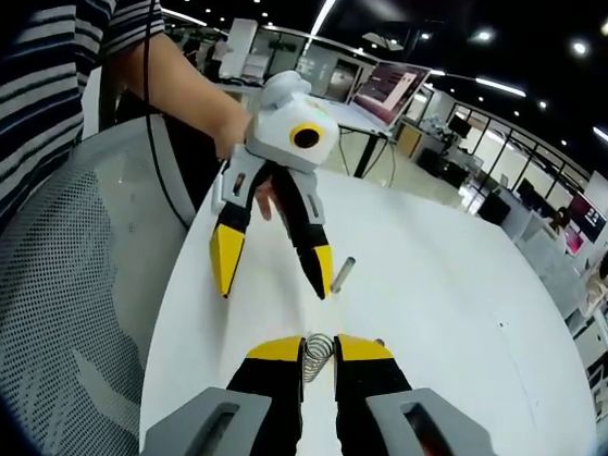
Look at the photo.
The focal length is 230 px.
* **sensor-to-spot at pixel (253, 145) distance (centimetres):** 18.8
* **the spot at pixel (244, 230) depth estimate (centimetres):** 17.0
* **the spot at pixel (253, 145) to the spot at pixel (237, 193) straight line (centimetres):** 4.6
